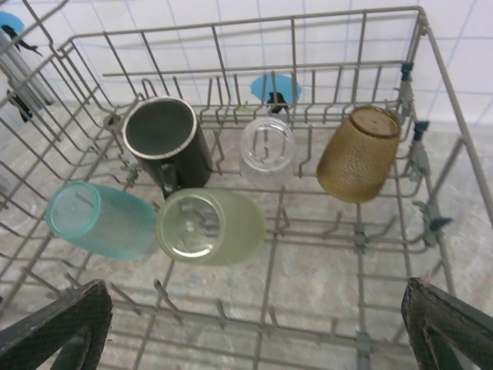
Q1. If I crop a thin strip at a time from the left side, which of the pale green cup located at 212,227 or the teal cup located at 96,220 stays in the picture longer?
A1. the pale green cup

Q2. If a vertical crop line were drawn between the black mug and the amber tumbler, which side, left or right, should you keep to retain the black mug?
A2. left

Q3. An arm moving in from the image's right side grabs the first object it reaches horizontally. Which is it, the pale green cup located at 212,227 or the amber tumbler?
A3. the amber tumbler

